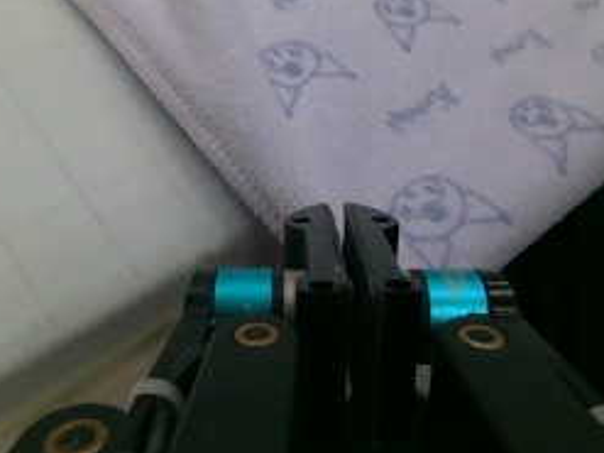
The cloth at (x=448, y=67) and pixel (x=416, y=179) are 5.3 cm apart.
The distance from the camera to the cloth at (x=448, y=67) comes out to 16.9 cm.
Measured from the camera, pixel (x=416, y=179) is 13.8 cm away.
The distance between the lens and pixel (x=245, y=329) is 7.1 cm.
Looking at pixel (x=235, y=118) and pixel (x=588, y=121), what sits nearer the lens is pixel (x=235, y=118).
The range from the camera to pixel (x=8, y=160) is 12.3 cm.
